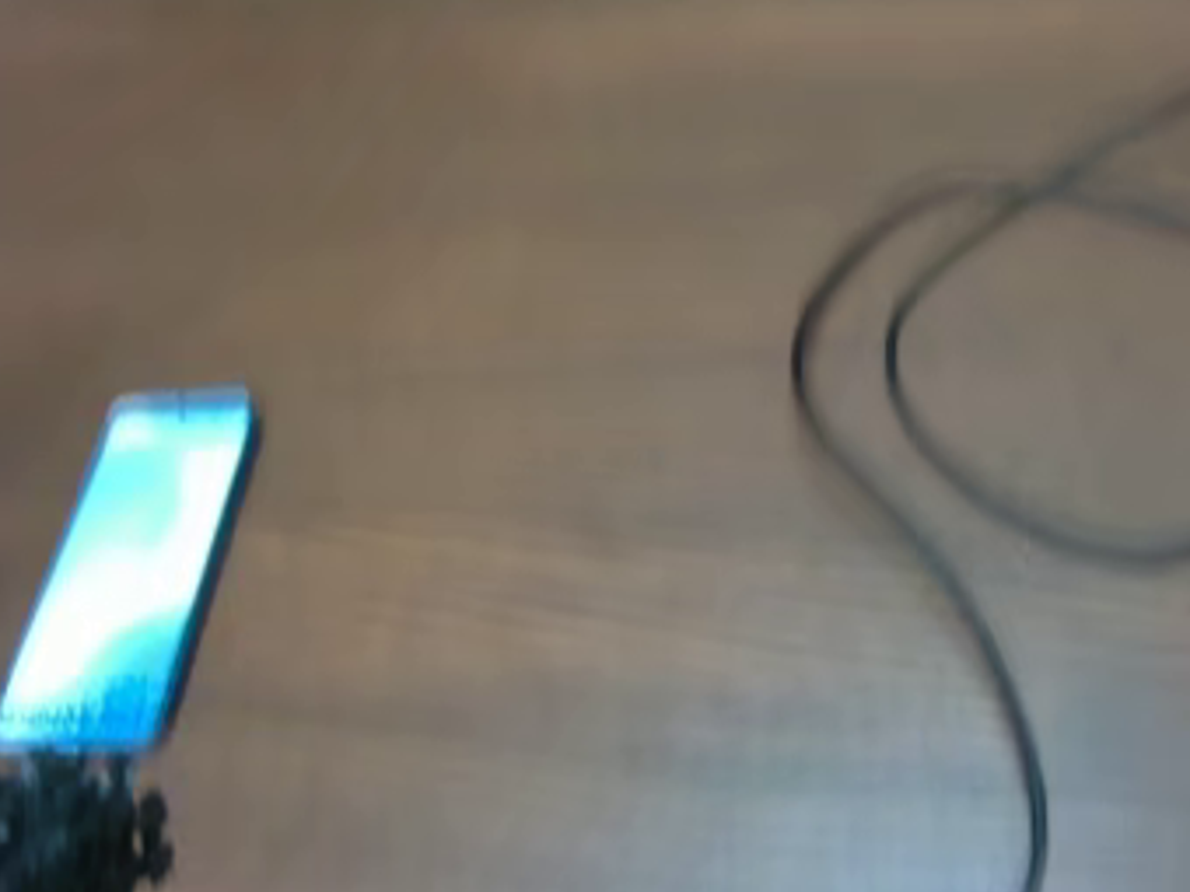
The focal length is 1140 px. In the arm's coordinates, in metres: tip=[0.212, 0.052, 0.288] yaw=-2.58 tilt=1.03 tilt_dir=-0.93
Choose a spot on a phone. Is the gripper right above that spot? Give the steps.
Phone: at (89, 701)
Going straight down, the gripper lands: below the image
Error right in the image ≈ -0.279 m
Error up in the image ≈ 0.128 m
Image right, in the arm's axes = (cos(yaw), sin(yaw)) = (cos(-2.58), sin(-2.58)) = (-0.846, -0.533)
Image up, in the arm's axes = (-sin(yaw), cos(yaw)) = (0.533, -0.846)
Move = error right * image right + error up * image up = -0.279 * (-0.846, -0.533) + 0.128 * (0.533, -0.846) = (0.304, 0.040) m
Goal = tip + move = (0.212, 0.052) + (0.304, 0.040) = (0.516, 0.092) m
Length of the move = sqrt(0.304^2 + 0.040^2) = 0.307 m
Lined up (within 0.02 m)? 0.307 >= 0.02, so no
